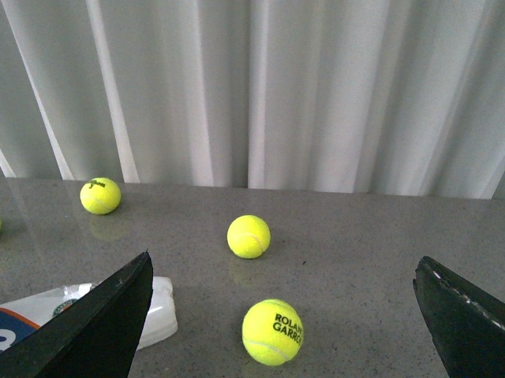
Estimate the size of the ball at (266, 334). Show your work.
True span ≈ 6.6 cm
Edges: (244, 346), (299, 318)
Span in pixels = √((299 - 244)² + (346 - 318)²) = 62 px
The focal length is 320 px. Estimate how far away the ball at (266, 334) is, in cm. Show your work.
Distance = focal length · true span / span in pixels = 320 · 6.6 / 62 = 34.1 cm
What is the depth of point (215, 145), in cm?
64.8
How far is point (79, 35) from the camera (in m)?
0.574
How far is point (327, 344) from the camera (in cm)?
37.4
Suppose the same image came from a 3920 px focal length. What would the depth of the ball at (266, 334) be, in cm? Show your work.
Distance = focal length · true span / span in pixels = 3920 · 6.6 / 62 = 417.3 cm
